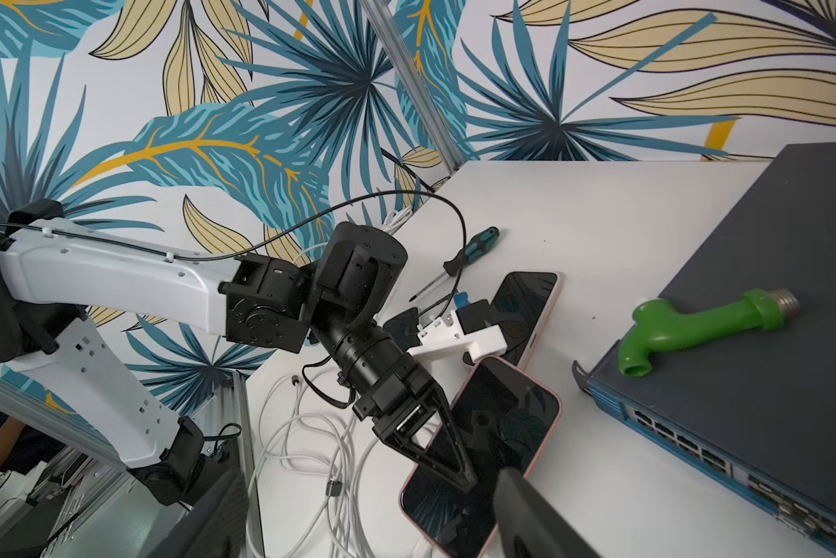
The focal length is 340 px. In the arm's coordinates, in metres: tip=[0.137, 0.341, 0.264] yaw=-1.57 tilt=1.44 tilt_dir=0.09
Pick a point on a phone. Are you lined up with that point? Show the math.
Phone: pixel (493, 425)
Where the gripper would land if lowered straight down: below the image
Gap right in the image ≈ 0.003 m
Gap up in the image ≈ 0.127 m
Image right, in the arm's axes = (cos(yaw), sin(yaw)) = (cos(-1.57), sin(-1.57)) = (0.001, -1.000)
Image up, in the arm's axes = (-sin(yaw), cos(yaw)) = (1.000, 0.001)
Move = gap right × image right + gap up × image up = 0.003 × (0.001, -1.000) + 0.127 × (1.000, 0.001) = (0.127, -0.003) m
New position = tip + move = (0.137, 0.341) + (0.127, -0.003) = (0.264, 0.338) m
Length of the move = √(0.127² + (-0.003)²) = 0.127 m
Lined up (within 0.02 m)? 0.127 ≥ 0.02, so no
